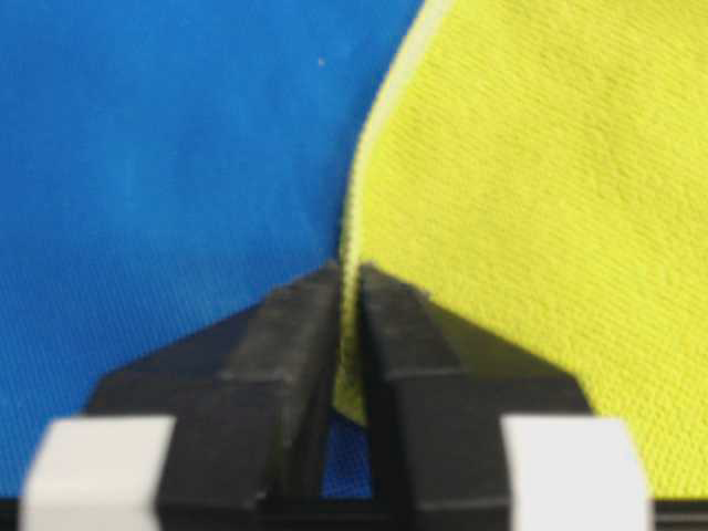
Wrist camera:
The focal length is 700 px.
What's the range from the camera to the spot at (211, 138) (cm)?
About 16.3 centimetres.
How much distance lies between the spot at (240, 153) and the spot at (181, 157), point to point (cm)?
About 1.4 centimetres.
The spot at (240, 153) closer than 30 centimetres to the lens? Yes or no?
yes
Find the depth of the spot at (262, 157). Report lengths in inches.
6.3 inches.
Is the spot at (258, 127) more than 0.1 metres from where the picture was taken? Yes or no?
yes
